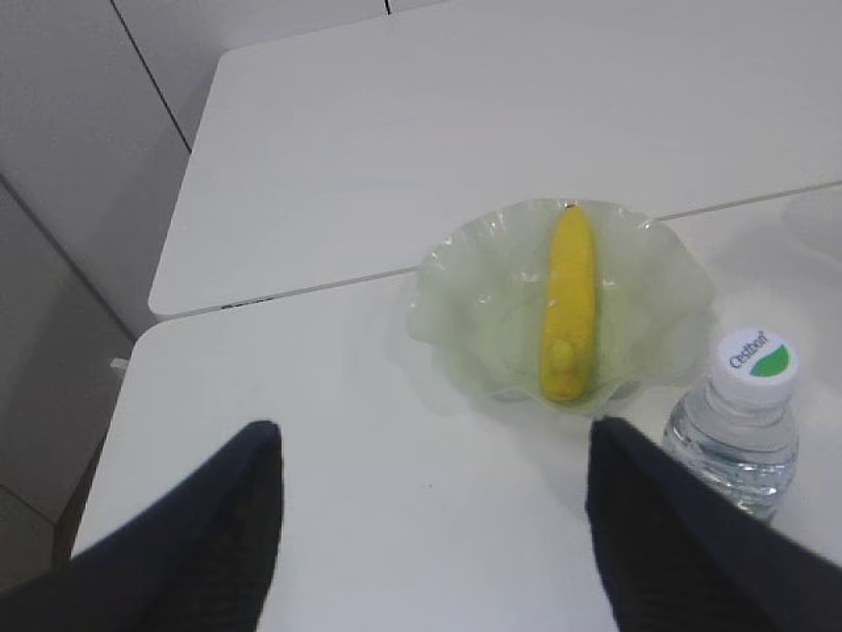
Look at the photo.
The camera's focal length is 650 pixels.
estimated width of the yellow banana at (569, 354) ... 3 centimetres.
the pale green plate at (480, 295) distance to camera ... 54 centimetres.
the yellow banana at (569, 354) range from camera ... 39 centimetres.
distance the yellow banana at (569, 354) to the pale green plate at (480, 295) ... 16 centimetres.
